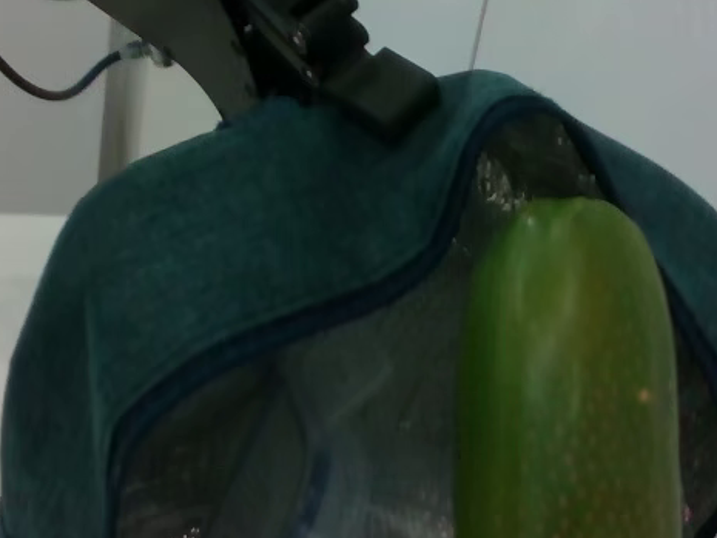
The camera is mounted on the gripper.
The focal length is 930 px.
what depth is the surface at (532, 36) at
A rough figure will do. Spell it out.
five hundred forty-five millimetres
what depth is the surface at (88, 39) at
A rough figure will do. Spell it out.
one thousand one hundred forty-seven millimetres
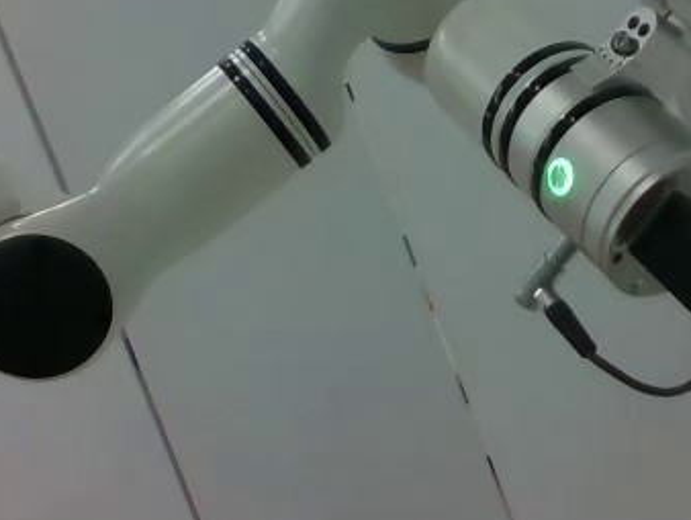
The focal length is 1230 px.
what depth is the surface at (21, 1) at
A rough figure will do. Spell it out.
one thousand four hundred fifty millimetres
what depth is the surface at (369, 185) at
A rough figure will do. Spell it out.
one thousand four hundred twenty-nine millimetres
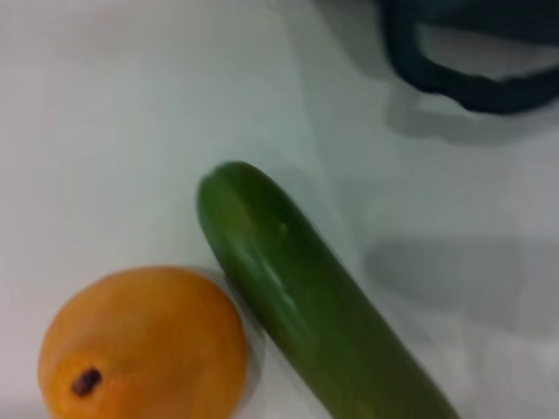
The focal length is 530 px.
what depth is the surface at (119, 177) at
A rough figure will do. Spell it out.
two hundred sixty-four millimetres
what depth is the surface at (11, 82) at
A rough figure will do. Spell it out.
two hundred sixty-five millimetres
